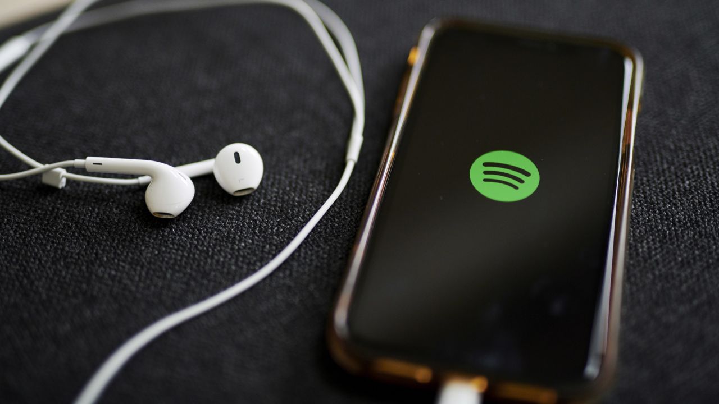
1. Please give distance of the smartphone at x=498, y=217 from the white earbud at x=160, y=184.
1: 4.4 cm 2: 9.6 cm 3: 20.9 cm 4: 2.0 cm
2
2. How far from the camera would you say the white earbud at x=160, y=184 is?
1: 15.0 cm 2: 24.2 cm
2
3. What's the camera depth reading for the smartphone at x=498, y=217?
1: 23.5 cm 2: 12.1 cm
1
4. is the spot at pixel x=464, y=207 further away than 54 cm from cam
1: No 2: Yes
1
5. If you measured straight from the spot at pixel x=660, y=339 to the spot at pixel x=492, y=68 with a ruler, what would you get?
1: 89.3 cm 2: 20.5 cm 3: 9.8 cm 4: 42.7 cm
3
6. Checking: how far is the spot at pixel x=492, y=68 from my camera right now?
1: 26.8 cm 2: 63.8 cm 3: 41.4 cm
1
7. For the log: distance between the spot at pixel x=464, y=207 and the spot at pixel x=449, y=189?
0.8 cm
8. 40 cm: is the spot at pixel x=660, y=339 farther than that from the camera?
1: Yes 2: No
2
